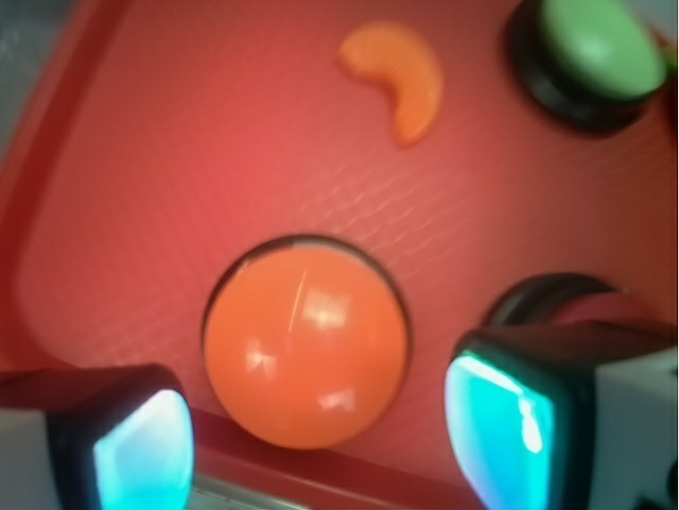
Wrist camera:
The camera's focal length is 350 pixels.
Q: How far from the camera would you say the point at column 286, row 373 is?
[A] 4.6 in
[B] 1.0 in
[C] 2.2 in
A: [A] 4.6 in
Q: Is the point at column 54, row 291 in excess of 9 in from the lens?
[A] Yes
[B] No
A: [B] No
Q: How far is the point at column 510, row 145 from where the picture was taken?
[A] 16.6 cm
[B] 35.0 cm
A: [A] 16.6 cm
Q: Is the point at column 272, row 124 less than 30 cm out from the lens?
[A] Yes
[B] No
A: [A] Yes
